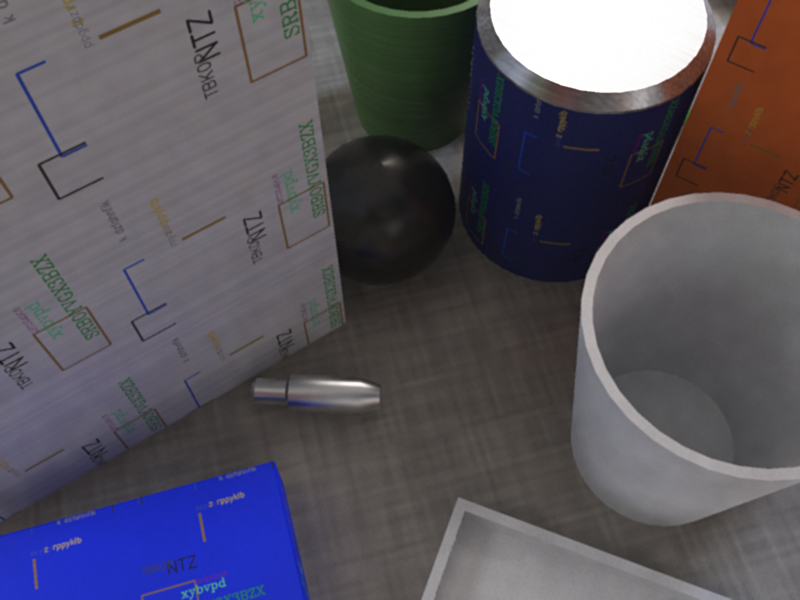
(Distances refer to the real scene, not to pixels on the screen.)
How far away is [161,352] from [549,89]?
145mm

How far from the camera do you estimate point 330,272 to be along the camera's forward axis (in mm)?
308

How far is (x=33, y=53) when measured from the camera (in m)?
0.173

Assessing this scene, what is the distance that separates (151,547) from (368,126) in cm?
19.5

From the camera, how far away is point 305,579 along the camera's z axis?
298 millimetres

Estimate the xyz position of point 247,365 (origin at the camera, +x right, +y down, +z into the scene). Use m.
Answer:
(-0.056, 0.024, 0.326)

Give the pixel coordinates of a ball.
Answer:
(388, 209)

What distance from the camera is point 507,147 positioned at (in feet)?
0.956

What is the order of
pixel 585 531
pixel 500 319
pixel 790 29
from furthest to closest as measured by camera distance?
pixel 500 319, pixel 585 531, pixel 790 29

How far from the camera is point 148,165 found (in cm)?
21.5

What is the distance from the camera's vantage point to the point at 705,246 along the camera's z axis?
27.4cm

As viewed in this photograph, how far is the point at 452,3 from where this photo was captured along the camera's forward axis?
374 mm

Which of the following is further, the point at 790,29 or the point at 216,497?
the point at 216,497

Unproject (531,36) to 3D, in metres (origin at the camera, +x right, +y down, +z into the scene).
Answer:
(0.040, -0.079, 0.269)

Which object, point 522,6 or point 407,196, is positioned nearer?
point 522,6

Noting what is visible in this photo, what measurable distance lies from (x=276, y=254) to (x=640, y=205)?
13.3 centimetres

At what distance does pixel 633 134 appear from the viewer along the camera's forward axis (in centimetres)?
27.1

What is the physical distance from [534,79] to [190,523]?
173mm
